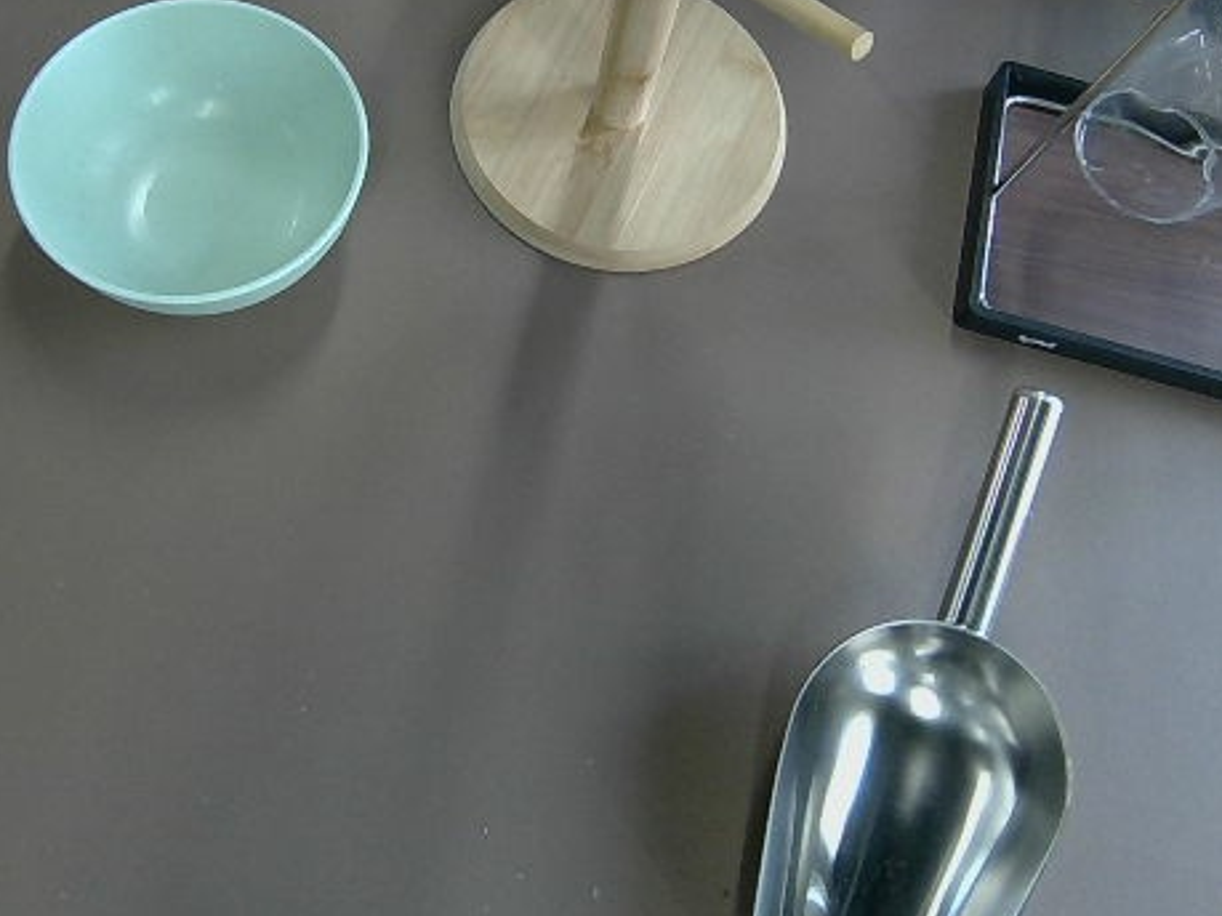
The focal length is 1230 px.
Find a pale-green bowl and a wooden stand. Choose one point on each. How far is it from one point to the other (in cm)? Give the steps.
Pale-green bowl: at (187, 153), depth ≈ 51.7 cm
Wooden stand: at (618, 123), depth ≈ 53.5 cm
Offset in the image plane ≈ 18.3 cm
Depth offset = 53.5 − 51.7 = 1.8 cm
Straight-line distance = √(offset in the image plane² + depth offset²) = √(18.3² + 1.8²) = 18.4 cm
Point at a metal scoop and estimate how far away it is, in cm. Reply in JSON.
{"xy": [919, 776], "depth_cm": 43.4}
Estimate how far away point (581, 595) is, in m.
0.471
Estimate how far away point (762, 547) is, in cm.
48.5
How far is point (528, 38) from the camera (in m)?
0.557
